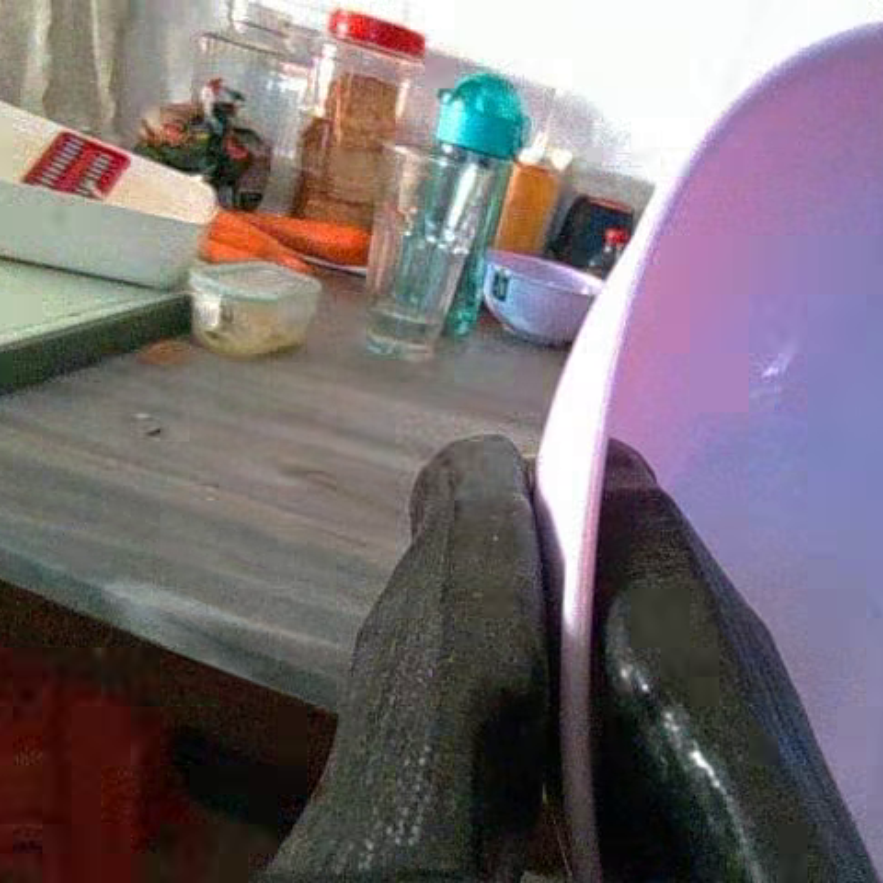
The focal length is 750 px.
How far away does the small lidded jar sit from the point where this was shot? (in mm) Roughly is fine.
455 millimeters.
50 millimeters: is the small lidded jar wider than that? Return a boolean.
True
